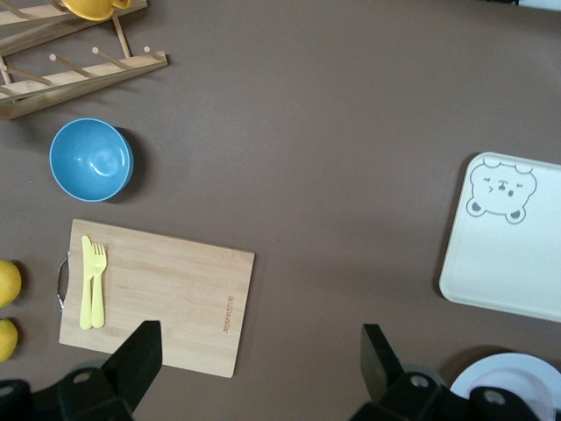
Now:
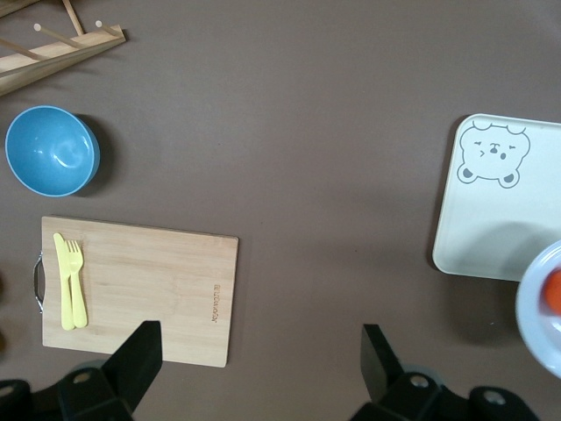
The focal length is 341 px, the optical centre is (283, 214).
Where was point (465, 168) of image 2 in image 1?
[474, 202]
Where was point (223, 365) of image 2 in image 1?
[230, 375]
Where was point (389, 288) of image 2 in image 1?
[396, 311]
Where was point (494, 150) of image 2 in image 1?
[502, 187]
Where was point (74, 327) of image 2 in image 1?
[91, 327]
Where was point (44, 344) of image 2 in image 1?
[60, 341]
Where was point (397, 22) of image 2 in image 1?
[417, 64]
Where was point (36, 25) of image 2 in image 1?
[94, 49]
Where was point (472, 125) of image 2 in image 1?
[482, 163]
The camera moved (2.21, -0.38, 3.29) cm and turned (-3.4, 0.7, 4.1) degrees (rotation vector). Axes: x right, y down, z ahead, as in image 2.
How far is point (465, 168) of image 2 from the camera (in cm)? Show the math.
In image 1: (474, 202)
Lens distortion: small
Without the rotation = (474, 202) rotated by (3.4, -0.7, -4.1) degrees = (467, 168)
Parallax in x = 467 - 465 = 2 px, too small to triangulate
Depth by eye ≈ 55.4 cm
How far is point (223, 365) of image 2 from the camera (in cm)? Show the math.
In image 1: (230, 375)
Lens distortion: small
Without the rotation = (230, 375) rotated by (3.4, -0.7, -4.1) degrees = (238, 355)
Parallax in x = 238 - 223 = 15 px
Pixels from centre = 238 - 283 = -45 px
Depth = (focal length * move right - pixels from centre * move ahead) / parallax = (341 * 2.21 - (-45) * 3.29) / 15 = (753.61 - (-148.05)) / 15 = 901.66 / 15 = 60.1 cm
